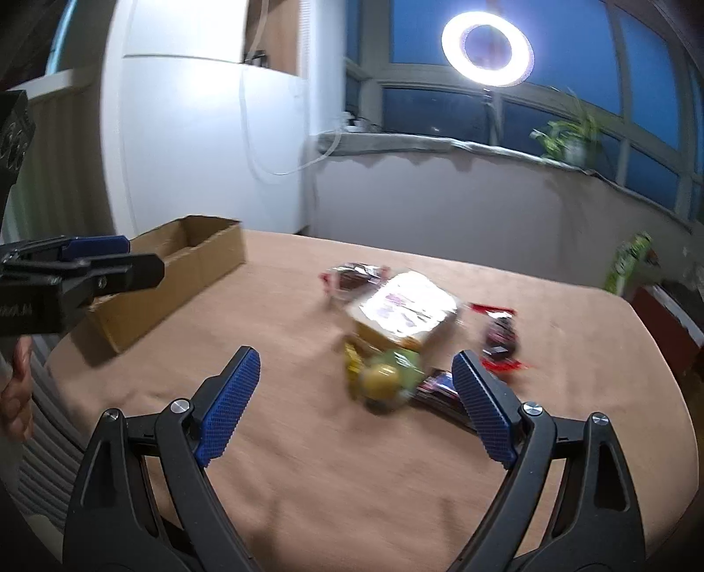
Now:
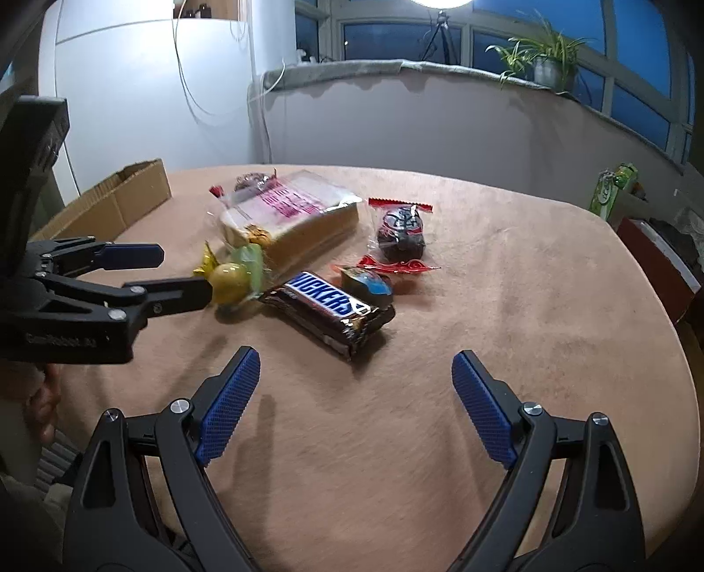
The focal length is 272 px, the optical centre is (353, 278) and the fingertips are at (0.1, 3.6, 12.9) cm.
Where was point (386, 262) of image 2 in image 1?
[495, 362]
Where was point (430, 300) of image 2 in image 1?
[523, 388]
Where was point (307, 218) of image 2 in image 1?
[434, 323]
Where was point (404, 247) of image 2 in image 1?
[507, 350]
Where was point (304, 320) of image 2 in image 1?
[456, 413]
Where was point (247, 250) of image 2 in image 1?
[403, 355]
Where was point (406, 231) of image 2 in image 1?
[508, 337]
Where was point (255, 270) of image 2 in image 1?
[412, 374]
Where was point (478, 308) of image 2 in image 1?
[552, 392]
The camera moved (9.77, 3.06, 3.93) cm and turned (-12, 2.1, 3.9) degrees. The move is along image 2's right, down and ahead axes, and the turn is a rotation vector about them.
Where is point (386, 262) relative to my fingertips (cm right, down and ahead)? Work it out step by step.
Same point in image 1: (495, 362)
Lens distortion: too large to triangulate
Estimated depth ≈ 18.0 cm
Right of the camera = (x - centre x) * depth / focal length = (386 - 353) * 18.0 / 272 = 2.2 cm
Down from the camera = (y - centre y) * depth / focal length = (262 - 278) * 18.0 / 272 = -1.1 cm
From the fingertips = (right, down, depth) - fingertips = (2.2, -1.1, 18.0) - (0.1, 3.6, 12.9) = (2.1, -4.7, 5.1) cm
Is that point where the fingertips would close? no
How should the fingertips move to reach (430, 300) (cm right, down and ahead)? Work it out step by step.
Same point in image 1: (523, 388)
Lens distortion: too large to triangulate
Estimated depth ≈ 16.9 cm
Right of the camera = (x - centre x) * depth / focal length = (430 - 353) * 16.9 / 272 = 4.8 cm
Down from the camera = (y - centre y) * depth / focal length = (300 - 278) * 16.9 / 272 = 1.4 cm
From the fingertips = (right, down, depth) - fingertips = (4.8, 1.4, 16.9) - (0.1, 3.6, 12.9) = (4.7, -2.2, 4.0) cm
Is that point where the fingertips would close? no
